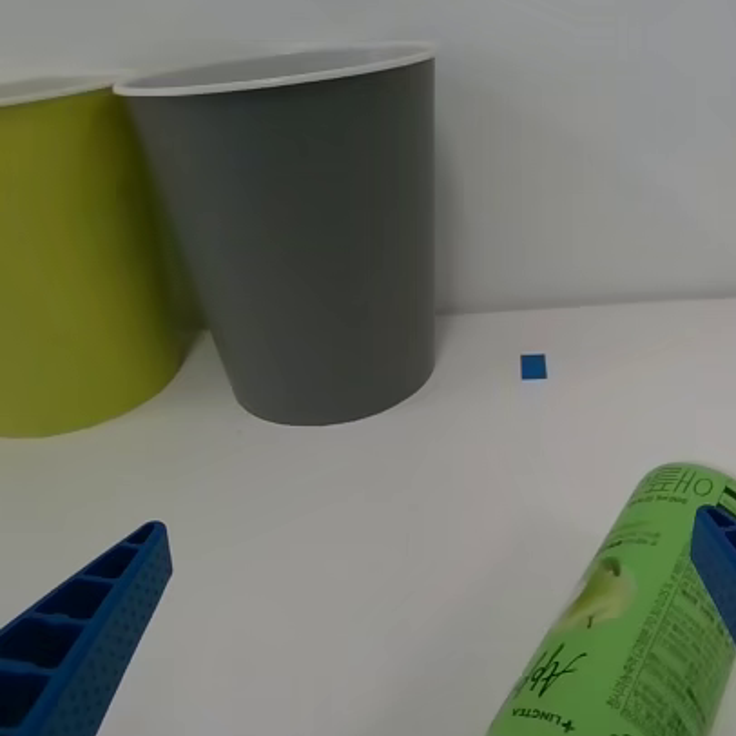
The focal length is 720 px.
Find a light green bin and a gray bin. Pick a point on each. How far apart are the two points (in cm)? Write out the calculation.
Light green bin: at (75, 272), depth ≈ 47.5 cm
Gray bin: at (307, 258), depth ≈ 43.2 cm
Difference across the image ≈ 16.3 cm
Depth difference = 47.5 − 43.2 = 4.3 cm
Straight-line distance = √(difference across the image² + depth difference²) = √(16.3² + 4.3²) = 16.9 cm
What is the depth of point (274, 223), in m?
0.42
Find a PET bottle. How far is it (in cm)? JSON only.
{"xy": [626, 693], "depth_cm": 22.4}
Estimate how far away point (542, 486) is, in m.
0.41
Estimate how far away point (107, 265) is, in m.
0.49
